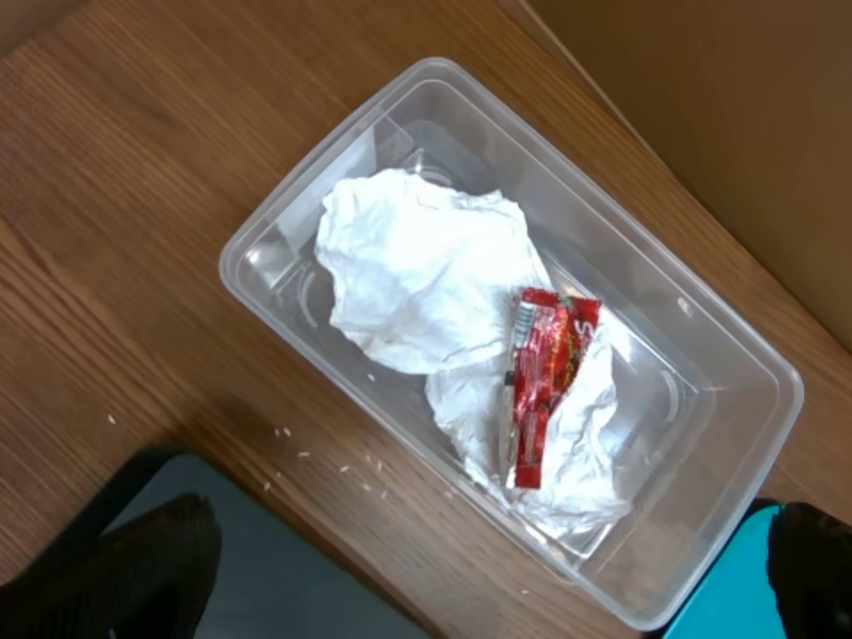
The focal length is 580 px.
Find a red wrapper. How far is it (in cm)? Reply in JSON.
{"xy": [556, 320], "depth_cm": 40.1}
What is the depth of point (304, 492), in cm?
38.5
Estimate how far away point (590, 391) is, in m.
0.41
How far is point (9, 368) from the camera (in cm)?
36.0
